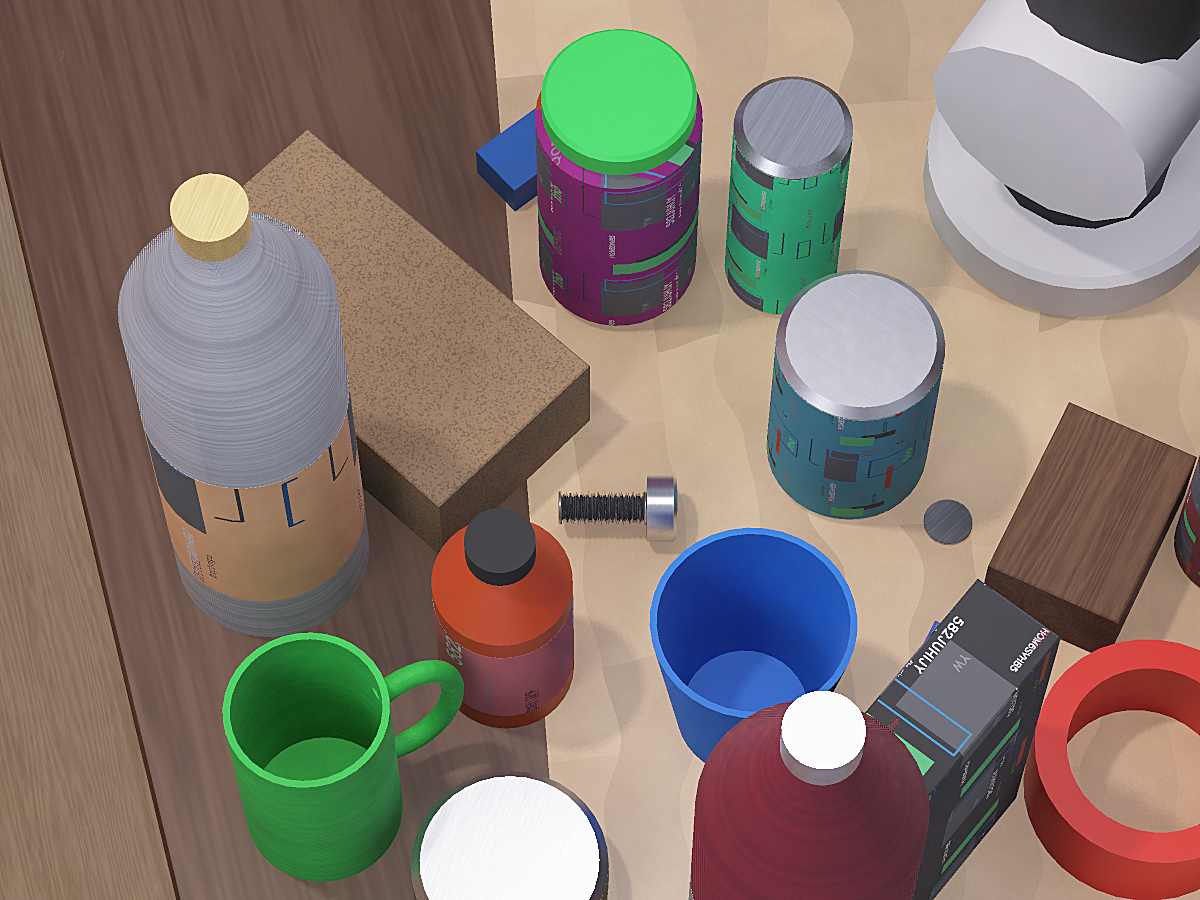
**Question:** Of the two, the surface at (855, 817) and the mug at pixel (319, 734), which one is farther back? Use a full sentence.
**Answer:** In terms of distance to the camera, between the surface at (855, 817) and the mug at pixel (319, 734) the larger belongs to the mug at pixel (319, 734).

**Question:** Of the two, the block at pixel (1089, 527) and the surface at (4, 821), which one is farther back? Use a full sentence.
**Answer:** In terms of distance to the camera, between the block at pixel (1089, 527) and the surface at (4, 821) the larger belongs to the surface at (4, 821).

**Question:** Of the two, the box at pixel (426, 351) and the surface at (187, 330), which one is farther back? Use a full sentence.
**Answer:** In terms of distance to the camera, between the box at pixel (426, 351) and the surface at (187, 330) the larger belongs to the box at pixel (426, 351).

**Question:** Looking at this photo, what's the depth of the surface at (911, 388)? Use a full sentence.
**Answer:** From the look of it, the surface at (911, 388) is 1.61 m from the camera.

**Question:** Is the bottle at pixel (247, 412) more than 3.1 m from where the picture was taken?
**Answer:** No.

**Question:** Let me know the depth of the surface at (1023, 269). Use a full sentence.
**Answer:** The camera sees the surface at (1023, 269) at a depth of 1.73 m.

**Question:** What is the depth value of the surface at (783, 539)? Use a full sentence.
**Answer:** The camera's distance to the surface at (783, 539) comes out to 1.59 m.

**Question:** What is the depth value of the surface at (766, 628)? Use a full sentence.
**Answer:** The distance between the lens and the surface at (766, 628) is 1.66 m.

